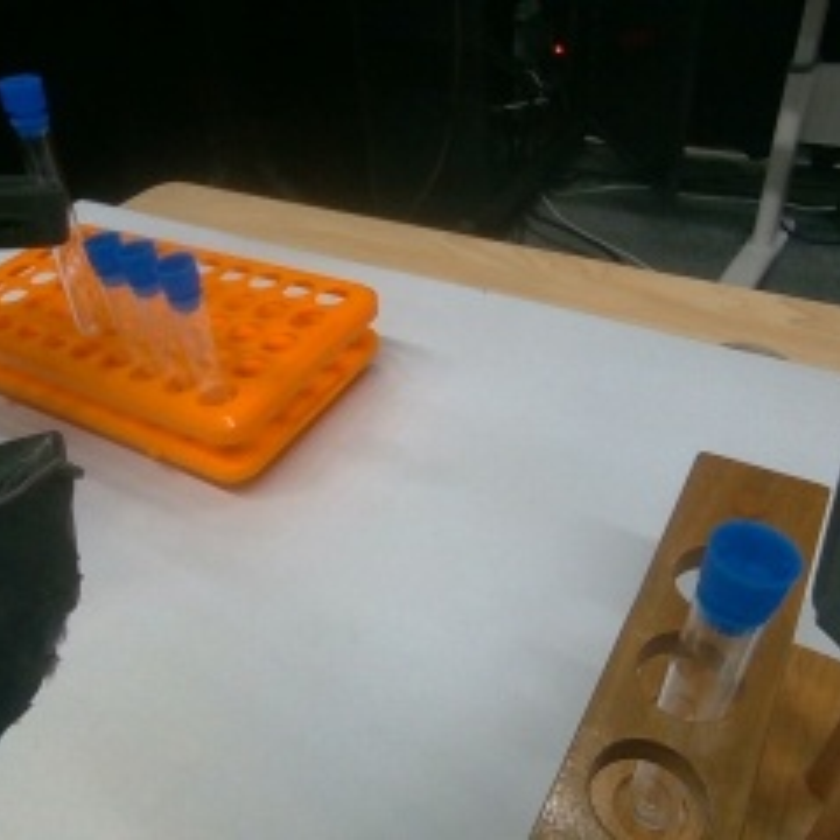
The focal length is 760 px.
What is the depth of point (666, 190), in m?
1.618
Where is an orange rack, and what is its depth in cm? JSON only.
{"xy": [292, 316], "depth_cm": 38.1}
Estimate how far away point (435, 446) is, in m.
0.364
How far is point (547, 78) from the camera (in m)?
1.904
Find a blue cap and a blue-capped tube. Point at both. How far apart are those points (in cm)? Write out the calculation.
Blue cap: pixel (750, 561), depth ≈ 14.2 cm
Blue-capped tube: pixel (19, 89), depth ≈ 28.5 cm
Offset in the image plane ≈ 25.2 cm
Depth offset = 28.5 - 14.2 = 14.3 cm
Straight-line distance = sqrt(offset in the image plane^2 + depth offset^2) = sqrt(25.2^2 + 14.3^2) = 29.0 cm
